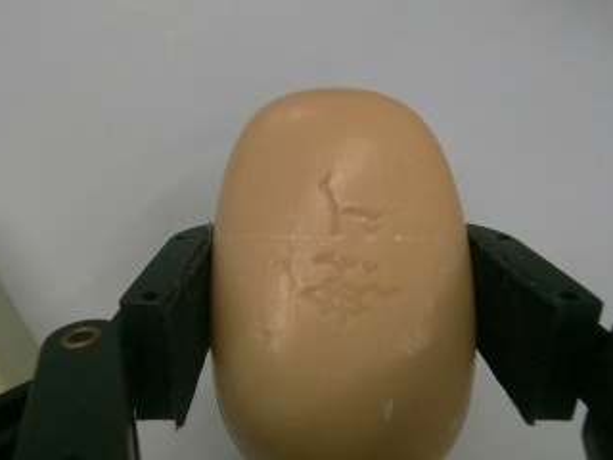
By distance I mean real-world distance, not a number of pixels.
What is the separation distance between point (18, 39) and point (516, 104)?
26.6 cm

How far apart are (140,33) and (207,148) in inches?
3.60

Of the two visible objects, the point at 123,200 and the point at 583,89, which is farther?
the point at 583,89

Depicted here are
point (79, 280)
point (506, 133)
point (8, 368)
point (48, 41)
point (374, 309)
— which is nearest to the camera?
point (374, 309)

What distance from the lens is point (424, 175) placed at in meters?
0.09

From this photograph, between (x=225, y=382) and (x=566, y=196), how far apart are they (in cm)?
16.8

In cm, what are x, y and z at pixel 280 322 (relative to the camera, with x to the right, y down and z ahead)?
(-0.5, 1.7, 7.4)

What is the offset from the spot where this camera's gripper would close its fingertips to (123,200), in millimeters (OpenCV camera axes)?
(-86, -20, 64)

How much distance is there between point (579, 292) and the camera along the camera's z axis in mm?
69

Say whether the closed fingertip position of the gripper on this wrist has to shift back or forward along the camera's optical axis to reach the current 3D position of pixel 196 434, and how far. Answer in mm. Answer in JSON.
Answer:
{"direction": "forward", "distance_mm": 24}

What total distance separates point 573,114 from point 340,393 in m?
0.20

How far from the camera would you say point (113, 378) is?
5.6 cm

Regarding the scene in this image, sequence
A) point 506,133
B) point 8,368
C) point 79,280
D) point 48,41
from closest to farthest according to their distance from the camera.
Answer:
point 8,368, point 79,280, point 506,133, point 48,41

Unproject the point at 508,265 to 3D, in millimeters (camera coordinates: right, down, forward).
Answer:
(38, 7, 79)

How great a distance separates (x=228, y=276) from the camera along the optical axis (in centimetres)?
8.1

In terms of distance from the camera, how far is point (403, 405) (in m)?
0.07

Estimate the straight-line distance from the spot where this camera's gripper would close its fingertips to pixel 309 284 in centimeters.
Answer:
3.8

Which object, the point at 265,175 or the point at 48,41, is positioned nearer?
the point at 265,175

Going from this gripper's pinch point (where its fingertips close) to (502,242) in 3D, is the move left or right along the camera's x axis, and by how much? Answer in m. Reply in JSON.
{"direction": "right", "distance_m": 0.035}

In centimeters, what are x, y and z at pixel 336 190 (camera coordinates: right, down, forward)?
(0.6, -0.8, 8.2)

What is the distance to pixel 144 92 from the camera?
20.6cm

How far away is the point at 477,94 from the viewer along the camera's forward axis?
20.5cm

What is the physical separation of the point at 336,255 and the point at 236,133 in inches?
5.24

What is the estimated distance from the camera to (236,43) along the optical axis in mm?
222

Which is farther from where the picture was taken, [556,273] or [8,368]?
[8,368]

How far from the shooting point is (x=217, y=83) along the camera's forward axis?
0.21 metres

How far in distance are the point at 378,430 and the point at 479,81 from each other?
0.19 metres
